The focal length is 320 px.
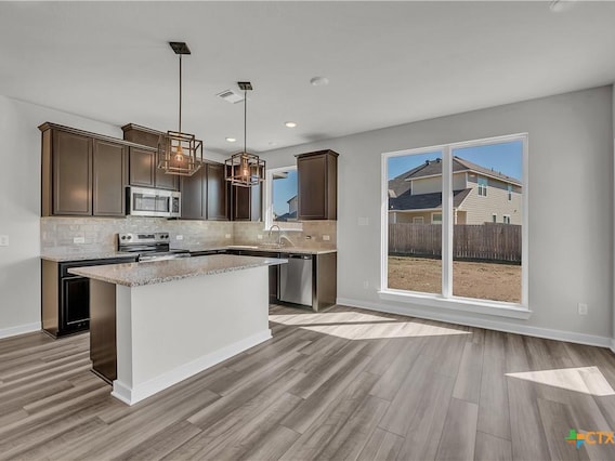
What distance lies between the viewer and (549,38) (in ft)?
7.70

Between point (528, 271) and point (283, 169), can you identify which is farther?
point (283, 169)

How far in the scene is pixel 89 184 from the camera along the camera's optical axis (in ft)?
12.8

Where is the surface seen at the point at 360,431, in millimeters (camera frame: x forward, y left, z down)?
(1908, -319, 1216)

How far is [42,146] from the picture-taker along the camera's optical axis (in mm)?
3772

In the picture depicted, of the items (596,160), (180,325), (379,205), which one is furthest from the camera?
(379,205)

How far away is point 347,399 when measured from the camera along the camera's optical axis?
2256 millimetres

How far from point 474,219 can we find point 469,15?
2.50 meters

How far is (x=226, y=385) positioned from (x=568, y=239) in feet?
12.1

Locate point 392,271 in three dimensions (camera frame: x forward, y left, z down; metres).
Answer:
(4.64, -1.26, 0.60)

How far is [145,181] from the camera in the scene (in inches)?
178

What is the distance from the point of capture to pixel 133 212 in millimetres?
4308

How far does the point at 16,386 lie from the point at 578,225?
5.26 metres

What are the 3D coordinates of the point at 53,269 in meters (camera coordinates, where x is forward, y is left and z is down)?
(3.55, 2.82, 0.44)

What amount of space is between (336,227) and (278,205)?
142 centimetres

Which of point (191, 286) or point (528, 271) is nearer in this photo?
point (191, 286)

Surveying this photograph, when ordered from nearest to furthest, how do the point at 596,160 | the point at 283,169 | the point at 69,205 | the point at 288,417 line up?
1. the point at 288,417
2. the point at 596,160
3. the point at 69,205
4. the point at 283,169

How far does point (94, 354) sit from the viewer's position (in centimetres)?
264

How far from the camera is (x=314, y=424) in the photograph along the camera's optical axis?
6.48ft

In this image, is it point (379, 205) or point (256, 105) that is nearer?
point (256, 105)

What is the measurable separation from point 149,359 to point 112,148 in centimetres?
301

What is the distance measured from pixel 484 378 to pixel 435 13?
2.75m

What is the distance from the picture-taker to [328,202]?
15.9 feet
